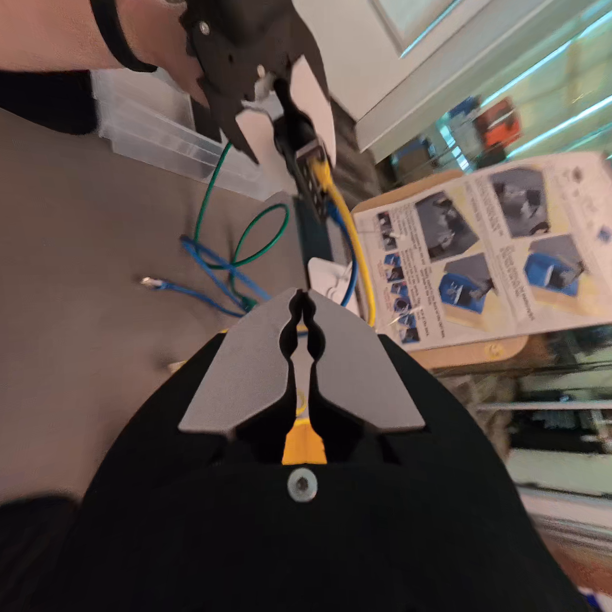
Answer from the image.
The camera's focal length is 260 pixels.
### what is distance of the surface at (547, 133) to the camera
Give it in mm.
roughly 4044 millimeters

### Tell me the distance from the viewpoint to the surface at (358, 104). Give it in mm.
roughly 3036 millimeters

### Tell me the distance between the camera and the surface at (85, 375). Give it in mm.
roughly 282 millimeters

